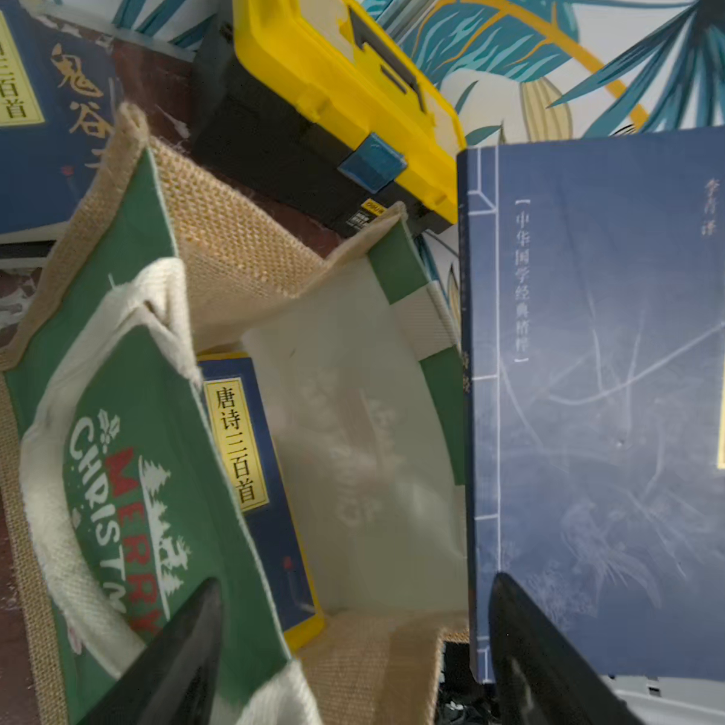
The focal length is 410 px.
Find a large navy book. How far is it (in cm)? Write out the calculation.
Position in the image: (672, 265)
Endpoints: (670, 675), (682, 131)
Span in pixels = sqrt((682 - 670)^2 + (675 - 131)^2) = 544 px
Real span: about 18.1 cm
Distance from the camera = focal length * real span / span in pixels = 410 * 18.1 / 544 = 13.6 cm
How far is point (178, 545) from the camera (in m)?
0.145
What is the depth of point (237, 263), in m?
0.178
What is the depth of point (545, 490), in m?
0.146
